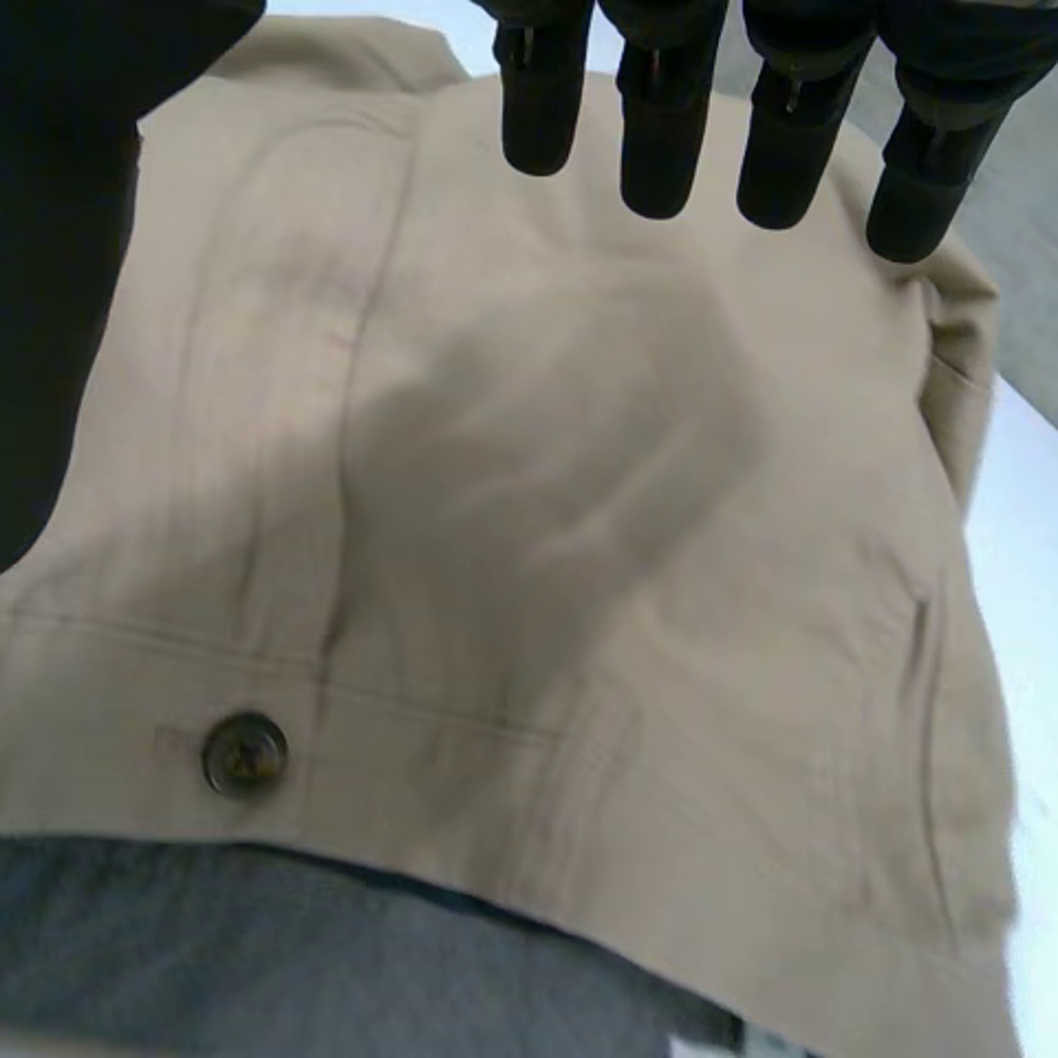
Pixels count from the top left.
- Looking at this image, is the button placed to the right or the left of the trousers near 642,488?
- Left.
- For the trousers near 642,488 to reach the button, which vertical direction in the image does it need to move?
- Down.
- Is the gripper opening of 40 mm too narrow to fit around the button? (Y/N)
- N.
